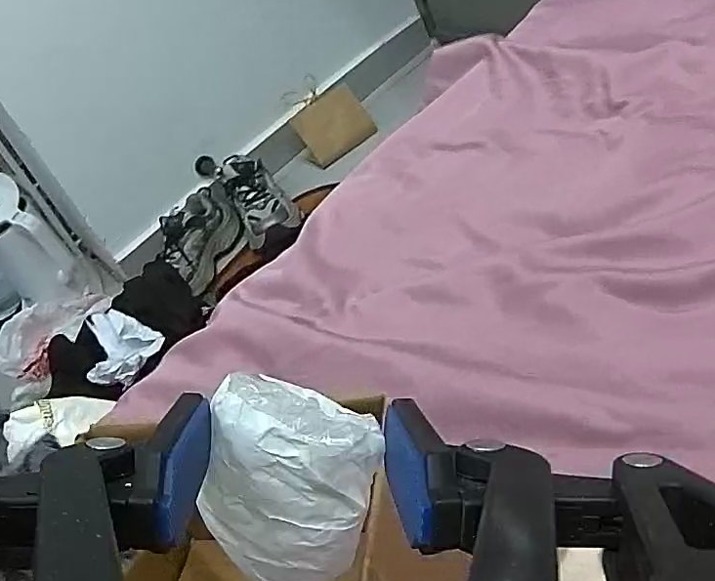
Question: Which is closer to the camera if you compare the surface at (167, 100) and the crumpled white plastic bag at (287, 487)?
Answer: crumpled white plastic bag at (287, 487)

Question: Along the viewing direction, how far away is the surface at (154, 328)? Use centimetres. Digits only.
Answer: 99.2

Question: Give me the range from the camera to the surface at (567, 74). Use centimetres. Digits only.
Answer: 48.3

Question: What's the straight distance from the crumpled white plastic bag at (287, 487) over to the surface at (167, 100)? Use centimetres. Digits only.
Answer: 133.8

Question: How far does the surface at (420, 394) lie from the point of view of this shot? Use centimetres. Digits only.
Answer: 36.6

